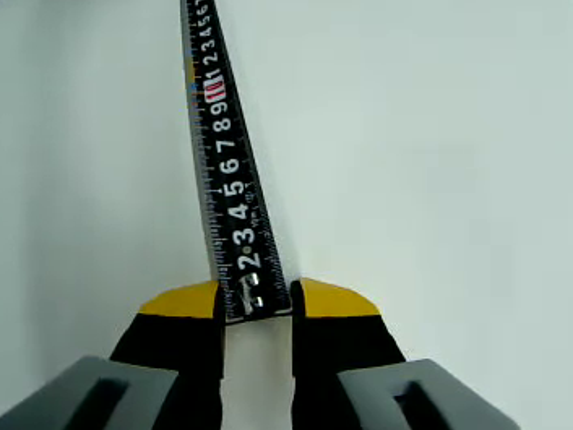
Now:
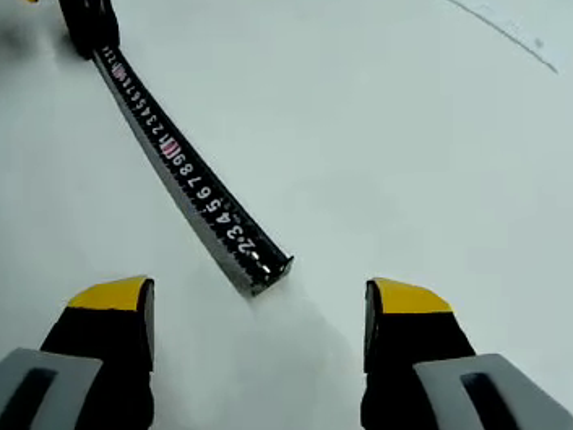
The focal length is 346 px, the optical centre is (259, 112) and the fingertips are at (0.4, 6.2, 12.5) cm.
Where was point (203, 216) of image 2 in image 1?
[217, 192]
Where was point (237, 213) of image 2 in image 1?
[257, 212]
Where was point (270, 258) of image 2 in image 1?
[269, 291]
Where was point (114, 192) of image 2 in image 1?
[136, 118]
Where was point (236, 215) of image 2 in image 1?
[255, 214]
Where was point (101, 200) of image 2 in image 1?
[119, 123]
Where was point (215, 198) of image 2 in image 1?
[239, 180]
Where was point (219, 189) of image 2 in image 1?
[250, 169]
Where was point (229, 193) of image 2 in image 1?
[258, 181]
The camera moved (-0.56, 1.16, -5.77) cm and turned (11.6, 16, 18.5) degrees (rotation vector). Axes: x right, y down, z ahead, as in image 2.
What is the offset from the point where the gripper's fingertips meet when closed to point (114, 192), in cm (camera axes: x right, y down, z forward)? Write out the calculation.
Same point in image 1: (136, 118)
Lens distortion: too large to triangulate
Depth by eye ≈ 19.9 cm
Right of the camera ≈ -9.0 cm
Down from the camera ≈ 5.0 cm
From the fingertips = (right, down, depth) − fingertips = (-9.0, 5.0, 19.9) − (0.4, 6.2, 12.5) = (-9.4, -1.2, 7.4) cm
Between the fingers? no
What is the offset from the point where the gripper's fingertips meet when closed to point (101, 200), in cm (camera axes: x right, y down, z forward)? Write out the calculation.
Same point in image 1: (119, 123)
Lens distortion: too large to triangulate
Depth by eye ≈ 19.5 cm
Right of the camera ≈ -9.8 cm
Down from the camera ≈ 5.5 cm
From the fingertips = (right, down, depth) − fingertips = (-9.8, 5.5, 19.5) − (0.4, 6.2, 12.5) = (-10.2, -0.7, 7.0) cm
Between the fingers? no
